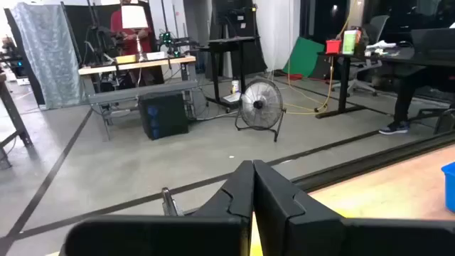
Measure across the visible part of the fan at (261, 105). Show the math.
True size: about 51.7 cm
Edges: (255, 129), (269, 81)
Size in pixels = sqrt((269 - 255)^2 + (129 - 81)^2) = 50 px
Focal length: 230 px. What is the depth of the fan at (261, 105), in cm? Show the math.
Depth = focal length * true size / size in pixels = 230 * 51.7 / 50 = 237.8 cm
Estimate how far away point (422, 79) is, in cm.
202.2
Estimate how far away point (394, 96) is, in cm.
327.0
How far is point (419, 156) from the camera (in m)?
0.415
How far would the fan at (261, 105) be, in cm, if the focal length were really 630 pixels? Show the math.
Depth = focal length * true size / size in pixels = 630 * 51.7 / 50 = 651.4 cm
